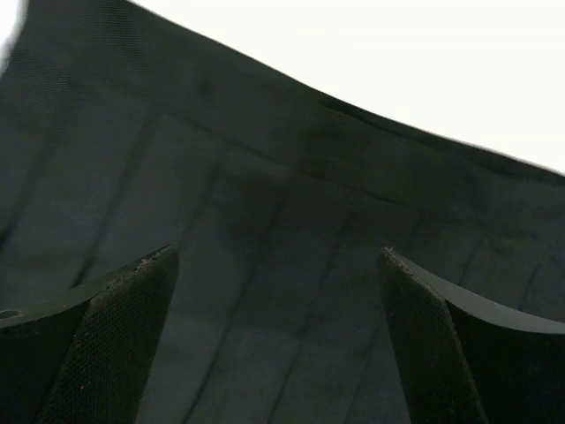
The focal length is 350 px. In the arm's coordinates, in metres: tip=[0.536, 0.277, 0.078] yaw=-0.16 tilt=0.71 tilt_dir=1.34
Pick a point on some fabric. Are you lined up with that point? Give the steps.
Fabric: pixel (150, 137)
Where the gripper would land if lowered straight down: (275, 227)
Error right in the picture ≈ -0.069 m
Error up in the picture ≈ 0.052 m
Picture right, in the arm's axes = (cos(yaw), sin(yaw)) = (cos(-0.16), sin(-0.16)) = (0.987, -0.159)
Picture up, in the arm's axes = (-sin(yaw), cos(yaw)) = (0.159, 0.987)
Move = error right · picture right + error up · picture up = -0.069 · (0.987, -0.159) + 0.052 · (0.159, 0.987) = (-0.060, 0.062) m
Goal = tip + move = (0.536, 0.277) + (-0.060, 0.062) = (0.476, 0.339) m
Length of the move = √((-0.060)² + 0.062²) = 0.086 m
Lined up (within 0.02 m)? 0.086 ≥ 0.02, so no
